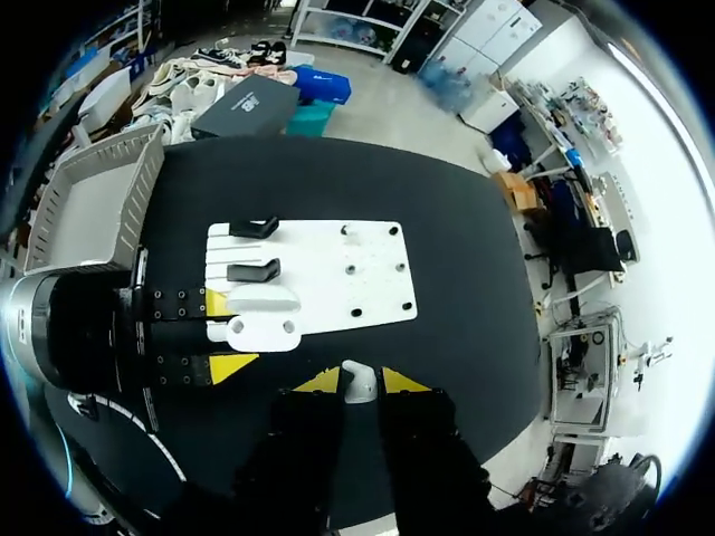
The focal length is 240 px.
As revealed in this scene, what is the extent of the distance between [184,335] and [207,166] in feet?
0.890

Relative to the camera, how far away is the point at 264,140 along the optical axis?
13.62 inches

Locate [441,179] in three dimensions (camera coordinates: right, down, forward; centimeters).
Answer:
(17.6, -22.5, 46.8)

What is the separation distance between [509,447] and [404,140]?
2646 mm

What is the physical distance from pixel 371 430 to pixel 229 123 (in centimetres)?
76.5

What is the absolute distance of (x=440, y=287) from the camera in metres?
0.391

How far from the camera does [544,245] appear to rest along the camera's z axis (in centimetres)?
189.3

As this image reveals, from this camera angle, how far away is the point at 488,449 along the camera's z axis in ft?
1.158

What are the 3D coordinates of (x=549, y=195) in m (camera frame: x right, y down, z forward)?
(1.970, -0.893, 1.788)

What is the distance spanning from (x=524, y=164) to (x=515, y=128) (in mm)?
552

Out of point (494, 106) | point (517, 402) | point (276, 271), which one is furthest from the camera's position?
point (494, 106)

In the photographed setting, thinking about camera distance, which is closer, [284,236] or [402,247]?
[284,236]

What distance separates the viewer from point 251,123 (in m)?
0.488

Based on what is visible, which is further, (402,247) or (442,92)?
(442,92)

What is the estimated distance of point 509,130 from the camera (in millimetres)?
1930

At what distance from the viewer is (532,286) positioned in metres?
1.745

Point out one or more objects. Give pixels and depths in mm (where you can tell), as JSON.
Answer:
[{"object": "small white earbud", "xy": [358, 388]}, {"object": "open case", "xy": [265, 328], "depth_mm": 141}]

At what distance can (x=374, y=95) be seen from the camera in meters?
1.682
